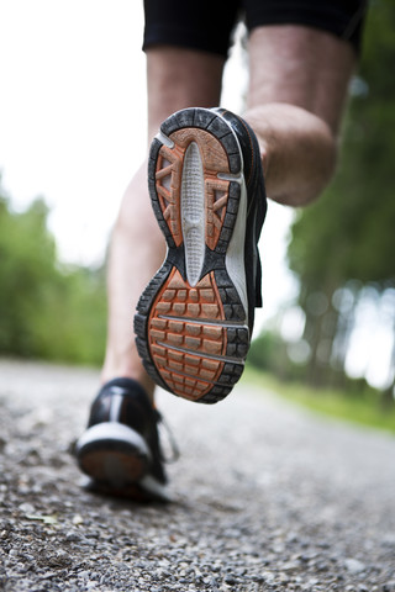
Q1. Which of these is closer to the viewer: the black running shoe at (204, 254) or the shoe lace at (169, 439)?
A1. black running shoe

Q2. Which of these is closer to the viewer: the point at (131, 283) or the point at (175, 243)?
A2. point at (175, 243)

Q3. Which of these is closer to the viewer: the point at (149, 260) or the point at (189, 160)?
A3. point at (189, 160)

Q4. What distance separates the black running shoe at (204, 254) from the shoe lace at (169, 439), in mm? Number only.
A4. 390

